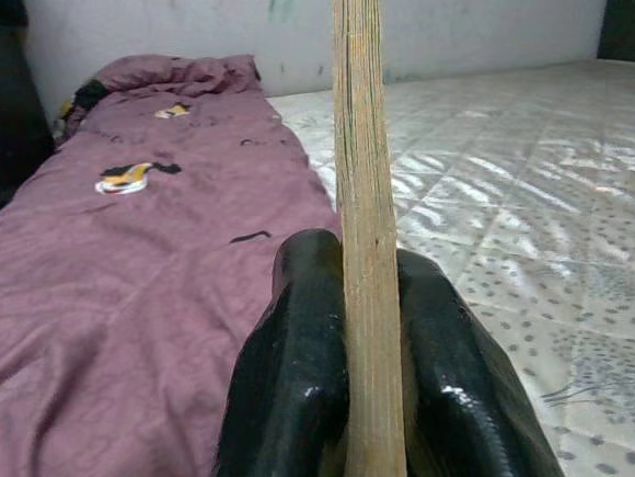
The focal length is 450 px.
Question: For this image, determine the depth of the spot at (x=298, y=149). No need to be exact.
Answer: 741mm

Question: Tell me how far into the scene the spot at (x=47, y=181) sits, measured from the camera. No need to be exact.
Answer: 691mm

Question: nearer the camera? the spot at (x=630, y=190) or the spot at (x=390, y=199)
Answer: The spot at (x=390, y=199)

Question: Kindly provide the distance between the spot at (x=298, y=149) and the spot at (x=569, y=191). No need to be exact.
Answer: 408mm

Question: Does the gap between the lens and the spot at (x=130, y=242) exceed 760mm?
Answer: No

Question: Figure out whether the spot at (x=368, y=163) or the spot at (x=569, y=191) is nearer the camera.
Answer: The spot at (x=368, y=163)

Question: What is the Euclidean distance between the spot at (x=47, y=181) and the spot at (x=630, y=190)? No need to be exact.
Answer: 814mm

